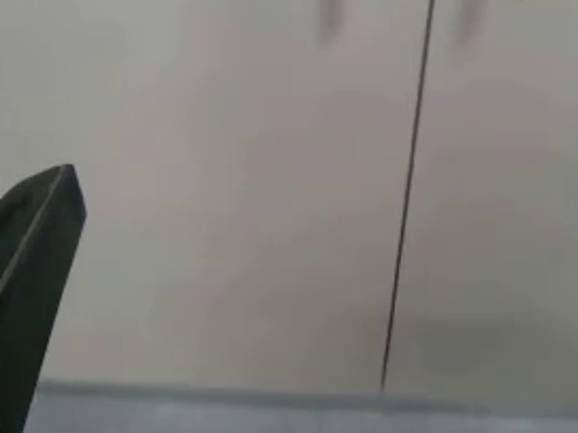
Camera-to-pixel (506, 22) range?
0.434 metres.
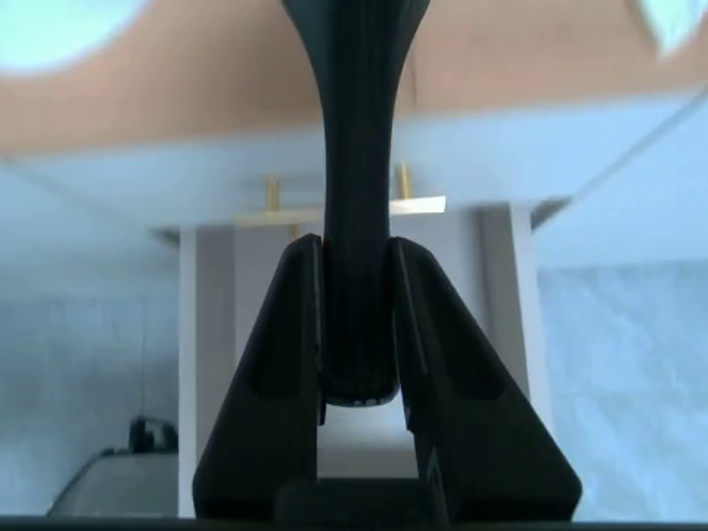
Camera-to-pixel (646, 385) range?
0.942 metres.
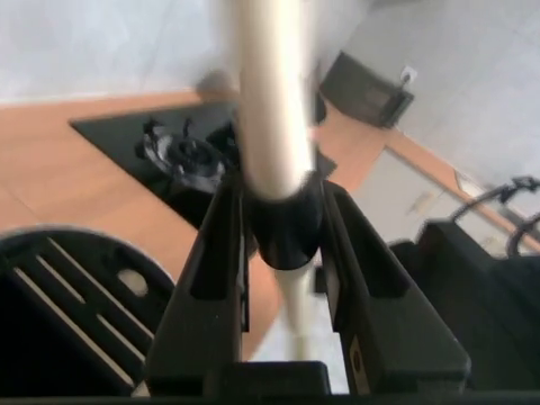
Camera-to-pixel (523, 83) range?
1.735 metres.
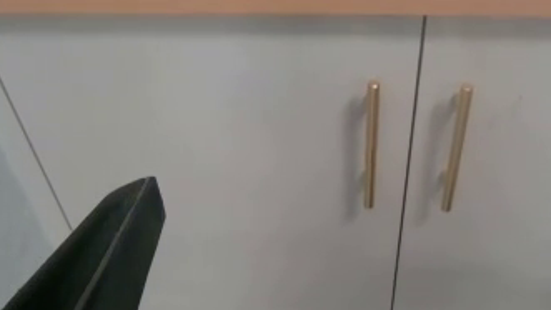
Camera-to-pixel (498, 170) range?
0.572 metres.
